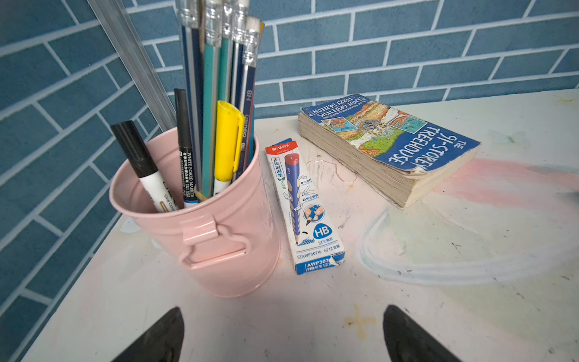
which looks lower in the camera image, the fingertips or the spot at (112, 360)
the spot at (112, 360)
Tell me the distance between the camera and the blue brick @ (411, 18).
approximately 12.7 inches
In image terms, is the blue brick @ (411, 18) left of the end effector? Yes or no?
no
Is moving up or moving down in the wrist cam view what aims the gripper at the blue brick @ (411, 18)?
up
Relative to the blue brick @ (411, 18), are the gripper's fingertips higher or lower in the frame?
lower
